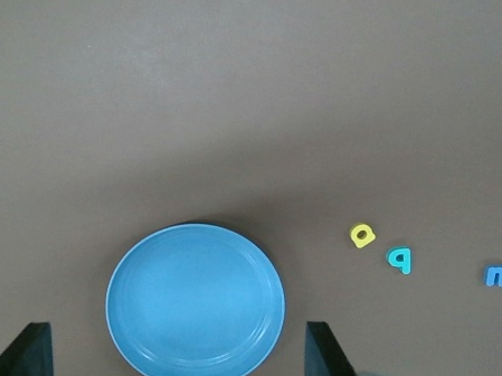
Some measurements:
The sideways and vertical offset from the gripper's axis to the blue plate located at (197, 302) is 0.001 metres to the left and 0.120 metres down.
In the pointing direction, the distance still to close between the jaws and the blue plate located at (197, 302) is 0.322 metres.
